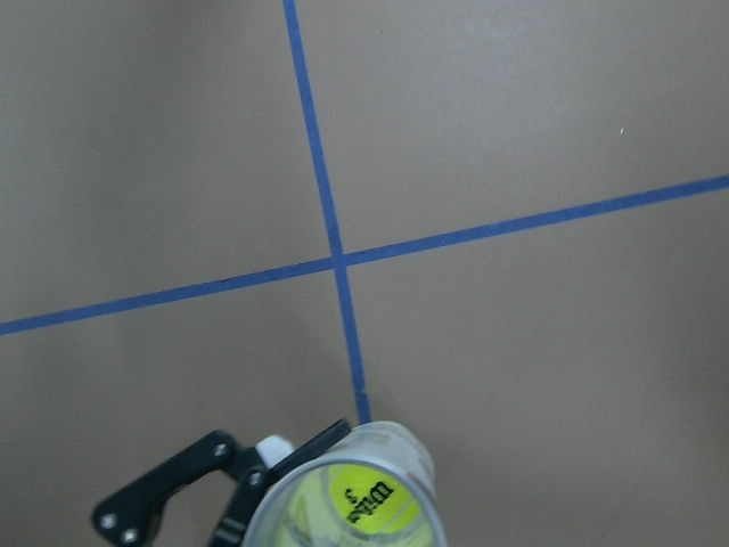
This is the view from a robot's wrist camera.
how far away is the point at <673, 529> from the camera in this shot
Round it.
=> roughly 38 cm
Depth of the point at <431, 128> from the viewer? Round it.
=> roughly 43 cm
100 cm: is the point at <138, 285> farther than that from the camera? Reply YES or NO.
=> NO
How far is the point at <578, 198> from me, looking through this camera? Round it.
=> roughly 41 cm
